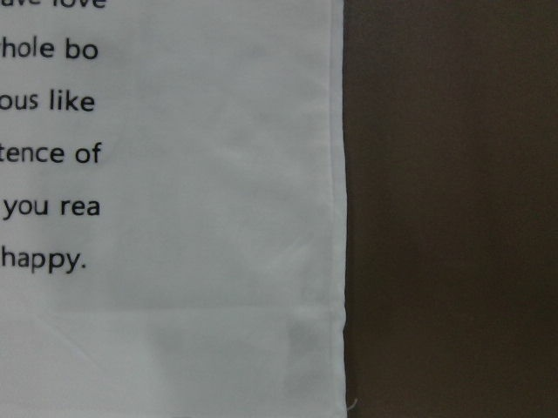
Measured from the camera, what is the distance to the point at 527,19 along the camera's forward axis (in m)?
0.179

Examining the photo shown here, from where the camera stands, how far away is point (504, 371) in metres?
0.177

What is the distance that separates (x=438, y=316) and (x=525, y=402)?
0.181ft

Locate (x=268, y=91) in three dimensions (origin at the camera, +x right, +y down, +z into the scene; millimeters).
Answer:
(-5, -50, 174)

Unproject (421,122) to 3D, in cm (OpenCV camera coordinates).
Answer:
(6.2, -3.7, 17.6)

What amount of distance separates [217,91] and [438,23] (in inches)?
4.01

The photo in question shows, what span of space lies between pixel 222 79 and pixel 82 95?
60 mm

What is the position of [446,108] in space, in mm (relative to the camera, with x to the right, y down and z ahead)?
(73, -44, 177)

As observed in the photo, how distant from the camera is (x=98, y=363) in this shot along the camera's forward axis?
17.1 cm

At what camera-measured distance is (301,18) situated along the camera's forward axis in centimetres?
17.4

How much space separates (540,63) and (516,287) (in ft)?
0.329

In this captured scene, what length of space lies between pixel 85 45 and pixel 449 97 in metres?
0.158

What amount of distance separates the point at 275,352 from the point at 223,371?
23 mm

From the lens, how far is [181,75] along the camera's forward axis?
17.2 centimetres

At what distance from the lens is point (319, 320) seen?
174 millimetres

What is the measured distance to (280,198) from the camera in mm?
173

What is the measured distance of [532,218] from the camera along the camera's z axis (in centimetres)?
17.8

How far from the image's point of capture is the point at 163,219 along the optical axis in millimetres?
172
